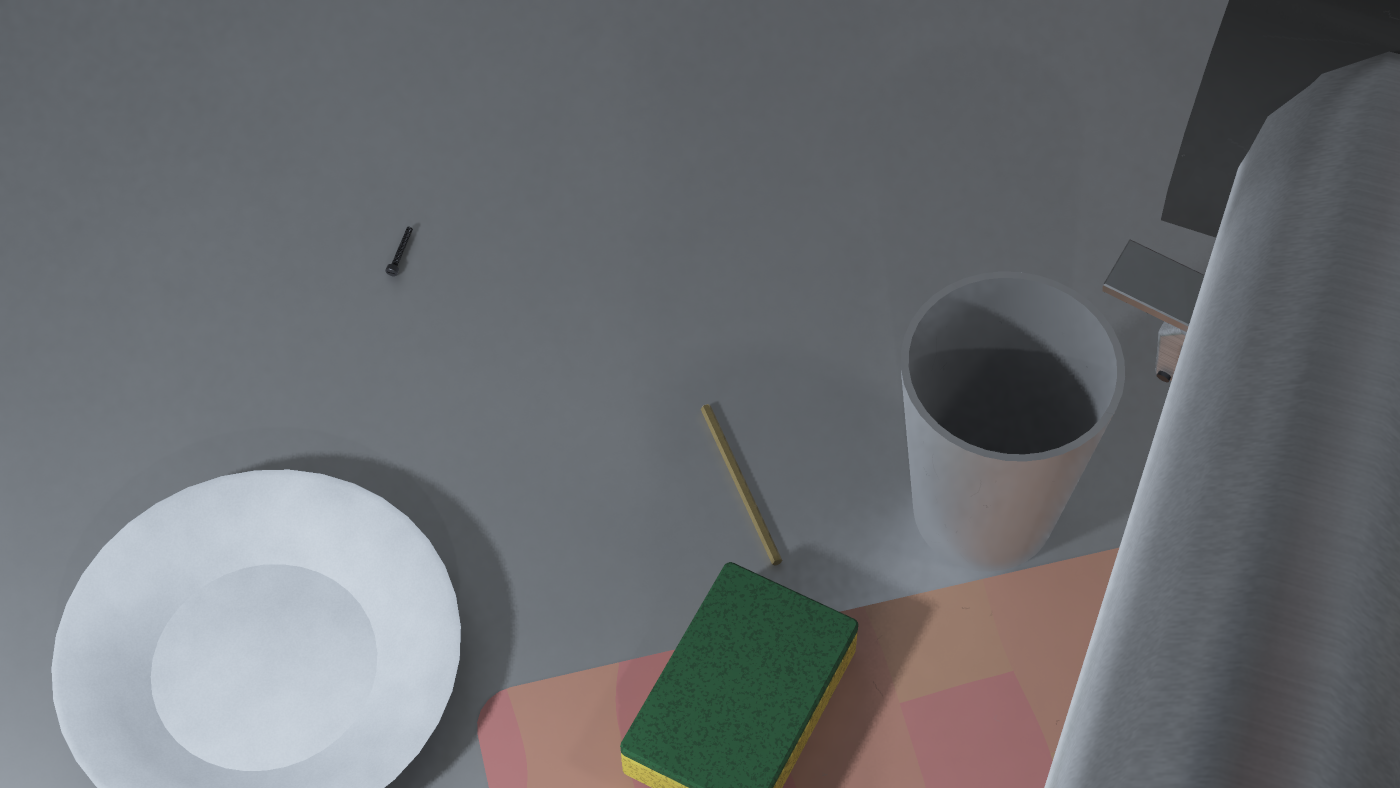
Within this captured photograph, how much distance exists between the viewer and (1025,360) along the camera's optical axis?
0.926 m

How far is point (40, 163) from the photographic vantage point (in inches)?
41.94

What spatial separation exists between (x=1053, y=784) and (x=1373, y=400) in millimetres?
97

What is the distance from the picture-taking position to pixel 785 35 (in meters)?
1.100

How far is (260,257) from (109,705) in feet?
0.739

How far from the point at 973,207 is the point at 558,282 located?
0.626 feet

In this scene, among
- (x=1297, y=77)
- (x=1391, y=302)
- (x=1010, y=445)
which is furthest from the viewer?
(x=1010, y=445)

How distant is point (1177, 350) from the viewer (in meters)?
0.716

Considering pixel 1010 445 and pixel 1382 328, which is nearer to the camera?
pixel 1382 328

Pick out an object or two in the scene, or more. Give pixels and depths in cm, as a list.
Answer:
- sponge (740,688): 89.6 cm
- plate (257,640): 93.5 cm

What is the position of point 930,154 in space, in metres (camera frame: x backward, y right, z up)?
(-1.063, 0.106, 0.110)

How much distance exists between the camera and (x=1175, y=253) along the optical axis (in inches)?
40.67

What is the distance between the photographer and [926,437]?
2.849 ft

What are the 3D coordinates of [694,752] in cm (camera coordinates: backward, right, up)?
(-88.3, -0.2, -13.7)

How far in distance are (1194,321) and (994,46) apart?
649mm

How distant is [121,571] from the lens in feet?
3.075

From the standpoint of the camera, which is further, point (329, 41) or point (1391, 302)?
point (329, 41)

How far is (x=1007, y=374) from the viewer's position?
93.6 cm
